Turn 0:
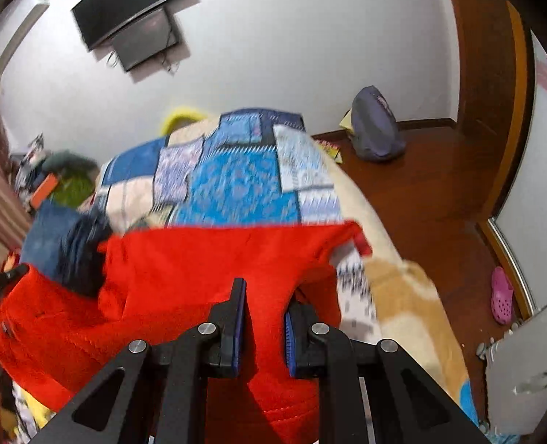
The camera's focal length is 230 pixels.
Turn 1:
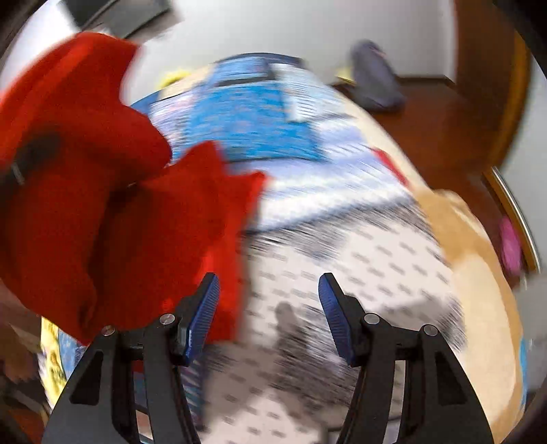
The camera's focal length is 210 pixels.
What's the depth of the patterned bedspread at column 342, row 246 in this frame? About 189 millimetres.
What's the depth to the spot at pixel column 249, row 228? I'd estimate 225 millimetres.
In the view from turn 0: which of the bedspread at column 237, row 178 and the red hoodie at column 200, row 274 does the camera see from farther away The bedspread, I'd say.
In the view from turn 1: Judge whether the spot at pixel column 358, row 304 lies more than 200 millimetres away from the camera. No.
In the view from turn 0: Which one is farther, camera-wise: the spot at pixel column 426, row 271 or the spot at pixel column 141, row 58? The spot at pixel column 141, row 58, it's more distant.
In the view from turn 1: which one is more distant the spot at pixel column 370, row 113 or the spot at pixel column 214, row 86 The spot at pixel column 370, row 113 lies farther out.
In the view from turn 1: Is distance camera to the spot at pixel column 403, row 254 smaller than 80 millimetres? No.
